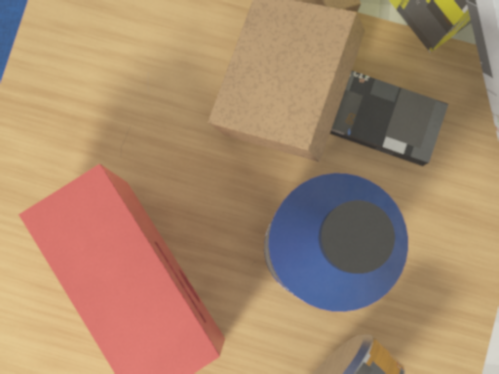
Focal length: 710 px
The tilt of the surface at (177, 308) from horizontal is 0°.
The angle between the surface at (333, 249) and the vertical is 90°.
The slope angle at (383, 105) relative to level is 0°.
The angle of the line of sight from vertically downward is 6°.
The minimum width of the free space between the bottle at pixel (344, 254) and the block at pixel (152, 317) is 5.0 cm.
